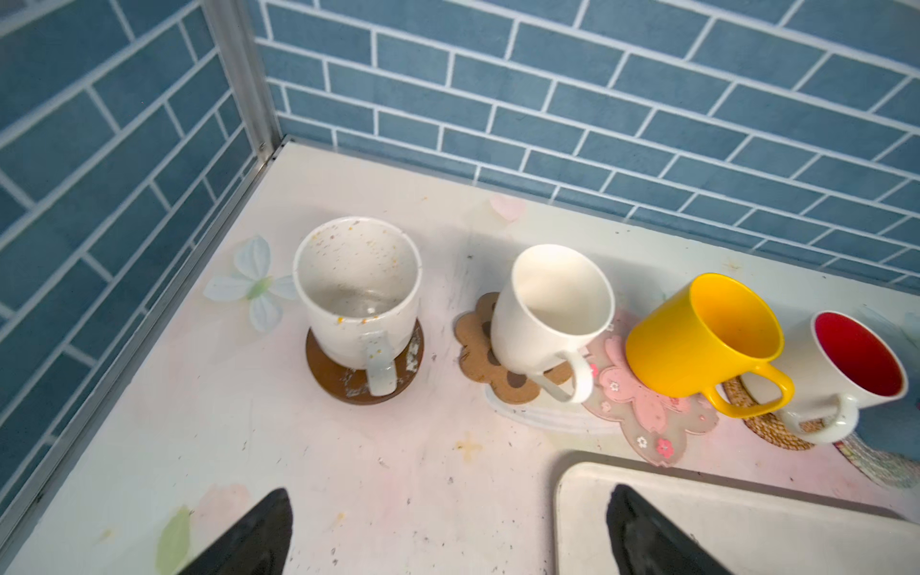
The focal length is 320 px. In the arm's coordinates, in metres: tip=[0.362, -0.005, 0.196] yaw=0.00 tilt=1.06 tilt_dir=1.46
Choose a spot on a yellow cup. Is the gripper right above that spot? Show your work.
Yellow cup: at (710, 336)
Going straight down, the gripper lands at: (406, 514)
Error right in the image ≈ 0.230 m
Error up in the image ≈ 0.111 m
Image right, in the arm's axes = (cos(yaw), sin(yaw)) = (cos(0.00), sin(0.00)) = (1.000, 0.000)
Image up, in the arm's axes = (-sin(yaw), cos(yaw)) = (0.000, 1.000)
Move = error right · image right + error up · image up = 0.230 · (1.000, 0.000) + 0.111 · (0.000, 1.000) = (0.230, 0.111) m
Target = tip + move = (0.362, -0.005) + (0.230, 0.111) = (0.592, 0.106) m
Distance to move = √(0.230² + 0.111²) = 0.255 m
Lined up (within 0.02 m)? 0.255 ≥ 0.02, so no
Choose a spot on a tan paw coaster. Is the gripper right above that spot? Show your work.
Tan paw coaster: at (515, 390)
Going straight down, the gripper lands at: (406, 514)
Error right in the image ≈ 0.097 m
Error up in the image ≈ 0.095 m
Image right, in the arm's axes = (cos(yaw), sin(yaw)) = (cos(0.00), sin(0.00)) = (1.000, 0.000)
Image up, in the arm's axes = (-sin(yaw), cos(yaw)) = (0.000, 1.000)
Move = error right · image right + error up · image up = 0.097 · (1.000, 0.000) + 0.095 · (0.000, 1.000) = (0.097, 0.095) m
Target = tip + move = (0.362, -0.005) + (0.097, 0.095) = (0.459, 0.090) m
Distance to move = √(0.097² + 0.095²) = 0.136 m
Lined up (within 0.02 m)? 0.136 ≥ 0.02, so no
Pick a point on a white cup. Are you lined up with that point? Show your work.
White cup: at (554, 306)
Going straight down, the gripper lands at: (406, 514)
Error right in the image ≈ 0.123 m
Error up in the image ≈ 0.154 m
Image right, in the arm's axes = (cos(yaw), sin(yaw)) = (cos(0.00), sin(0.00)) = (1.000, 0.000)
Image up, in the arm's axes = (-sin(yaw), cos(yaw)) = (0.000, 1.000)
Move = error right · image right + error up · image up = 0.123 · (1.000, 0.000) + 0.154 · (0.000, 1.000) = (0.123, 0.154) m
Target = tip + move = (0.362, -0.005) + (0.123, 0.154) = (0.485, 0.149) m
Distance to move = √(0.123² + 0.154²) = 0.197 m
Lined up (within 0.02 m)? 0.197 ≥ 0.02, so no
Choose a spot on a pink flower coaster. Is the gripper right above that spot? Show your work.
Pink flower coaster: at (656, 418)
Going straight down, the gripper lands at: (406, 514)
Error right in the image ≈ 0.245 m
Error up in the image ≈ 0.077 m
Image right, in the arm's axes = (cos(yaw), sin(yaw)) = (cos(0.00), sin(0.00)) = (1.000, 0.000)
Image up, in the arm's axes = (-sin(yaw), cos(yaw)) = (0.000, 1.000)
Move = error right · image right + error up · image up = 0.245 · (1.000, 0.000) + 0.077 · (0.000, 1.000) = (0.245, 0.077) m
Target = tip + move = (0.362, -0.005) + (0.245, 0.077) = (0.607, 0.072) m
Distance to move = √(0.245² + 0.077²) = 0.257 m
Lined up (within 0.02 m)? 0.257 ≥ 0.02, so no
